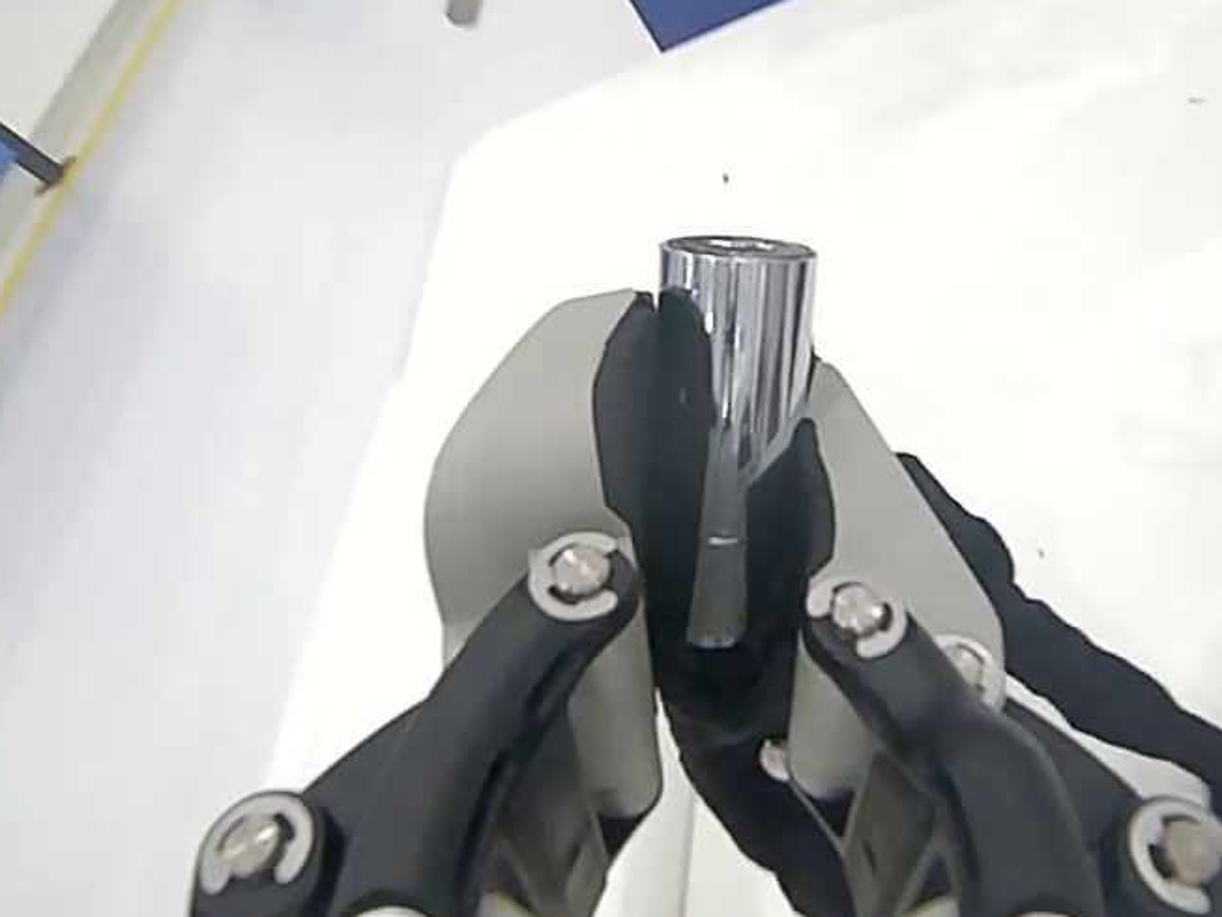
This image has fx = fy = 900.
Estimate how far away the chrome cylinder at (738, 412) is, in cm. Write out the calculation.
Real size ≈ 4.9 cm
Endpoints: (738, 236), (738, 639)
Size in pixels = 639 − 236 = 403 px
Distance from the camera = focal length × real size ÷ size in pixels = 900 × 4.9 ÷ 403 = 10.9 cm
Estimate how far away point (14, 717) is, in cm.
158.8
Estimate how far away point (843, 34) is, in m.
0.59
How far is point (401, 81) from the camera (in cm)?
222.4
